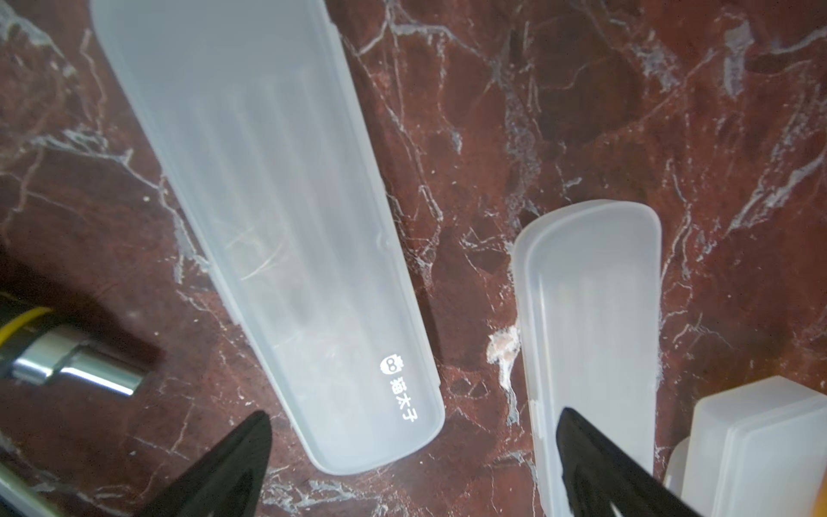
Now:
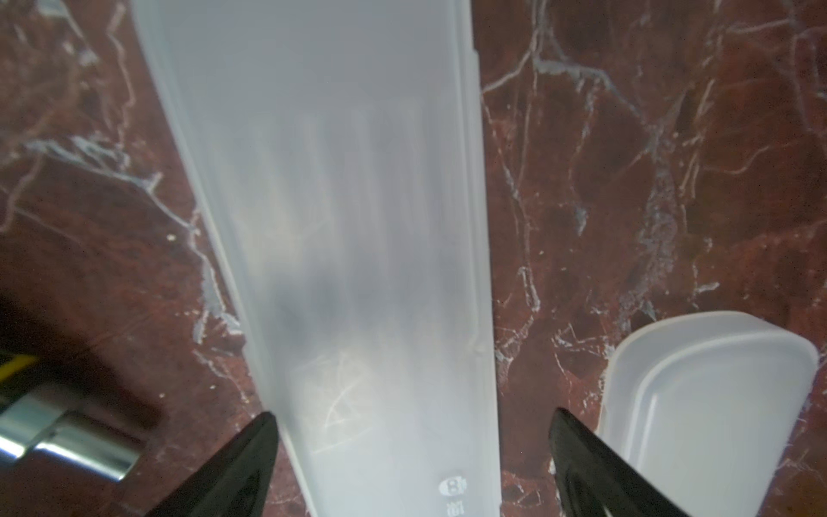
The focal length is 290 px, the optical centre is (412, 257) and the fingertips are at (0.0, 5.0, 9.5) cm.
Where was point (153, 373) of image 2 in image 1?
[147, 314]
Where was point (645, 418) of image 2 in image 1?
[538, 294]
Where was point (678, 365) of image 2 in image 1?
[547, 241]
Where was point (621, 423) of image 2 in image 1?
[525, 304]
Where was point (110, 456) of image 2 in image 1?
[119, 377]
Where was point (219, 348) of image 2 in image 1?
[196, 285]
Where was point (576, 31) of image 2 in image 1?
[417, 1]
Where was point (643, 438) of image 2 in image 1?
[542, 312]
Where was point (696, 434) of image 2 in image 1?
[583, 302]
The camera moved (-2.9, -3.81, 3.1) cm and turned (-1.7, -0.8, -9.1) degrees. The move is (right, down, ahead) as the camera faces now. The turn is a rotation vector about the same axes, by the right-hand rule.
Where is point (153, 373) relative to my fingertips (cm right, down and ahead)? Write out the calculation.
Same point in image 1: (147, 314)
Lens distortion: small
With the camera's turn undone = (147, 314) rotated by (1.7, 0.8, 9.1) degrees = (150, 263)
Disparity in y = 263 - 373 = -110 px
Pixels from centre = 263 - 257 = 6 px
Depth = (focal length * move down - pixels from centre * move ahead) / disparity = (290 * (-3.81) - 6 * 3.1) / (-110) = (-1104.9 - 18.6) / (-110) = -1123.5 / (-110) = 10.2 cm
Right of the camera ≈ -9.2 cm
Down from the camera ≈ 3.8 cm
From the fingertips = (right, down, depth) - fingertips = (-9.2, 3.8, 10.2) - (0.0, 5.0, 9.5) = (-9.2, -1.2, 0.7) cm
Between the fingers? no
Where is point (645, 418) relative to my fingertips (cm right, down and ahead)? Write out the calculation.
Same point in image 1: (538, 294)
Lens distortion: small
With the camera's turn undone = (538, 294) rotated by (1.7, 0.8, 9.1) degrees = (535, 305)
Disparity in y = 305 - 418 = -113 px
Pixels from centre = 305 - 257 = 48 px
Depth = (focal length * move down - pixels from centre * move ahead) / disparity = (290 * (-3.81) - 48 * 3.1) / (-113) = (-1104.9 - 148.8) / (-113) = -1253.7 / (-113) = 11.1 cm
Right of the camera ≈ 9.0 cm
Down from the camera ≈ 5.8 cm
From the fingertips = (right, down, depth) - fingertips = (9.0, 5.8, 11.1) - (0.0, 5.0, 9.5) = (9.0, 0.8, 1.6) cm
Between the fingers? no
